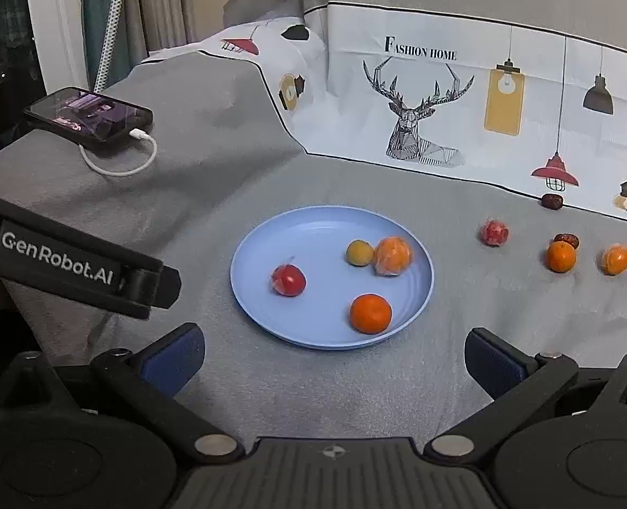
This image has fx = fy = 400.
**What is the distance between the camera and pixel (136, 97)? (Unit: centimetres)**
40.7 cm.

**Is pixel (270, 166) in excess of 80 cm from the lens? Write 1 for yes and 0 for no.**
0

**distance from camera to pixel (353, 161)? (Unit: centimetres)**
59.9 cm.

**Depth to pixel (77, 70), please. (Unit: centimetres)**
89.0 cm.

